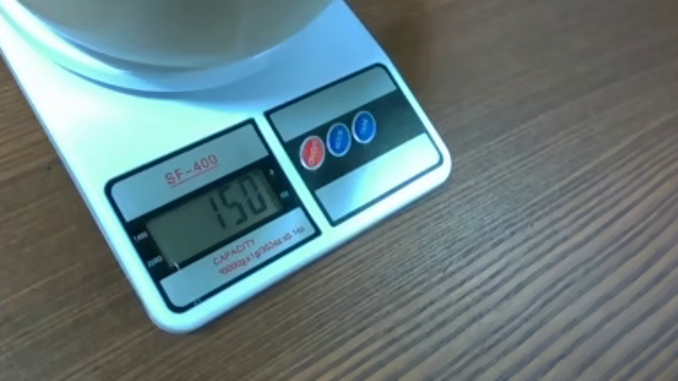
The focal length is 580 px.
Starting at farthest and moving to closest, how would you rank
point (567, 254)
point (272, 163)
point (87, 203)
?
point (567, 254)
point (272, 163)
point (87, 203)

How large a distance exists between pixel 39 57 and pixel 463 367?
0.703 ft

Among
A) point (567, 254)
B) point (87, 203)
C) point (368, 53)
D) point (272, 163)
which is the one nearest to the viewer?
point (87, 203)

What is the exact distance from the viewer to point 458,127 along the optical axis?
0.304m

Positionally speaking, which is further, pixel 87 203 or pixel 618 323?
pixel 618 323

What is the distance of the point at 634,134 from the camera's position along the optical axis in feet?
1.135

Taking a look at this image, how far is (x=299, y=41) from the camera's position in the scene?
0.851ft

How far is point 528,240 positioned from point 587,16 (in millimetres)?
170

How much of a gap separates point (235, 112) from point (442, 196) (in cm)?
10.8

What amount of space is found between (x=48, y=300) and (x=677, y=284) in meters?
0.296

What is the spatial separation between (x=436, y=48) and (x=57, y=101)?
7.91 inches

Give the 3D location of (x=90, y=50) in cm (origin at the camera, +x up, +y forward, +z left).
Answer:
(5.1, 19.9, 9.0)

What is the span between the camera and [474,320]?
259mm

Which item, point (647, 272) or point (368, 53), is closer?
point (368, 53)

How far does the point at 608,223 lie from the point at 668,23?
171 mm

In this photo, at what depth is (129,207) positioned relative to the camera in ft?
0.667

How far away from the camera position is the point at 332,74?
0.260 meters

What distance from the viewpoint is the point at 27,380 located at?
0.608ft

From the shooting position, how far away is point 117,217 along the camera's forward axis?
7.88 inches

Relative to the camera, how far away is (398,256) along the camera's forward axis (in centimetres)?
25.9

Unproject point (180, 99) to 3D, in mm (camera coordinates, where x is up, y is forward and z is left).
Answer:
(37, 226, 64)

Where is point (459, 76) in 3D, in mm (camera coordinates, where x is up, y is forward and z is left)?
(60, 320, -63)

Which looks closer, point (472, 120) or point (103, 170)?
point (103, 170)
